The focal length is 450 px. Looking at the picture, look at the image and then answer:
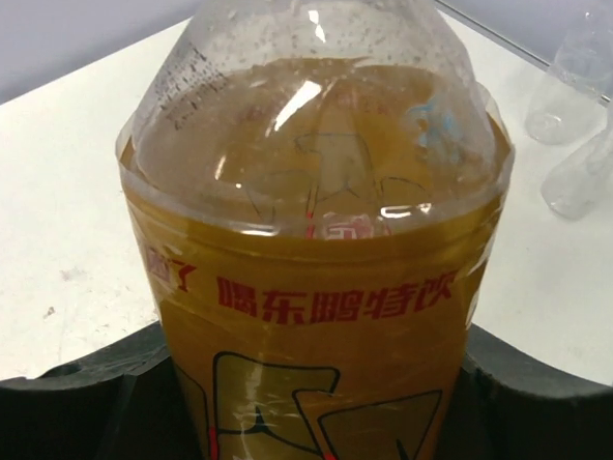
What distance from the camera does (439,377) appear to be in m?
0.078

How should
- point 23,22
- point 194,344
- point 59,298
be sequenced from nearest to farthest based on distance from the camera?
point 194,344
point 59,298
point 23,22

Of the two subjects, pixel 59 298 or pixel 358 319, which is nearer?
pixel 358 319

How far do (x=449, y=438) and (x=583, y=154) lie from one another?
1.459 ft

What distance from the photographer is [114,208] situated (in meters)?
0.478

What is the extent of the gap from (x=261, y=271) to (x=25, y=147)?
55.9 centimetres

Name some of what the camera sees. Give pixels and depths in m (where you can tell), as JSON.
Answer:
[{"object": "amber bottle", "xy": [314, 325], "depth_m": 0.066}, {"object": "clear bottle", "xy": [609, 138]}]

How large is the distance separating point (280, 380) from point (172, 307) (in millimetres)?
21

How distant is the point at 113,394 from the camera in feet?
0.218

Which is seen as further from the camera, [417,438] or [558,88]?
[558,88]

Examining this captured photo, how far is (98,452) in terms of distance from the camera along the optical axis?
6.3 cm

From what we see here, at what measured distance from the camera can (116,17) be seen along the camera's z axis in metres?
0.594

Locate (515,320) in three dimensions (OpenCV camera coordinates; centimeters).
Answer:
(19.9, 8.7, 41.1)

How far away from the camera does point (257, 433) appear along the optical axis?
3.09 inches

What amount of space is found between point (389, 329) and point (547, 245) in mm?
456

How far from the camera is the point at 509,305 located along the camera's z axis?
0.420 meters

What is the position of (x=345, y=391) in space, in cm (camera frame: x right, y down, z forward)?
(0.6, 2.6, 7.2)

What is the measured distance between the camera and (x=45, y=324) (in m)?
0.412
